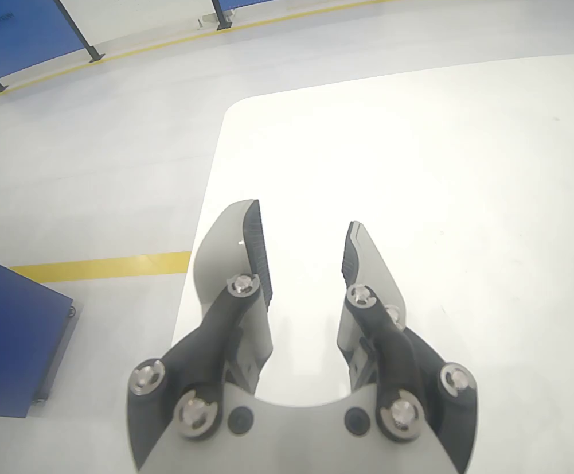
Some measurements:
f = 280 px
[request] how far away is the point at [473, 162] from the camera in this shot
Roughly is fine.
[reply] Roughly 345 millimetres from the viewpoint.
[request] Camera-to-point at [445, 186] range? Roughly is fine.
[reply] I'd estimate 335 millimetres.
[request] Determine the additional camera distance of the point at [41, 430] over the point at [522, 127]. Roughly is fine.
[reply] 634 millimetres.
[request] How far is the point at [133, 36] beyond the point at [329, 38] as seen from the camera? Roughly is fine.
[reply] My estimate is 642 millimetres.
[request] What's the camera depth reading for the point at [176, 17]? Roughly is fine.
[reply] The depth is 2566 millimetres.
